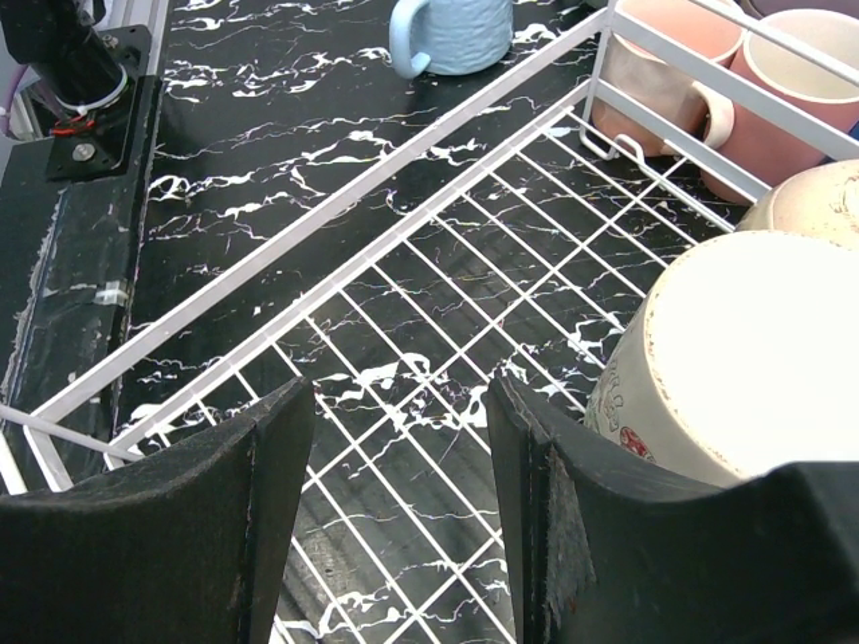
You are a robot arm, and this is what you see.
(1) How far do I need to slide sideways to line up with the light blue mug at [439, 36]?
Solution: Close to 0.022 metres right.
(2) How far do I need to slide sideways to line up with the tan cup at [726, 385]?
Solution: Close to 0.104 metres right.
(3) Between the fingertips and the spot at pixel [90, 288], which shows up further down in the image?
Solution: The fingertips are further down in the image.
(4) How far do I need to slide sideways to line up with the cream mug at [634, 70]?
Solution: Close to 0.148 metres right.
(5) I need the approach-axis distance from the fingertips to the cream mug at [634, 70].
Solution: Still 0.268 metres.
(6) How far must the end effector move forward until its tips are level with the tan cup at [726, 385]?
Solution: 0.009 metres from the fingertips.
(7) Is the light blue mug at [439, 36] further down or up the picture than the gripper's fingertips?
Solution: The light blue mug at [439, 36] is further up in the picture.
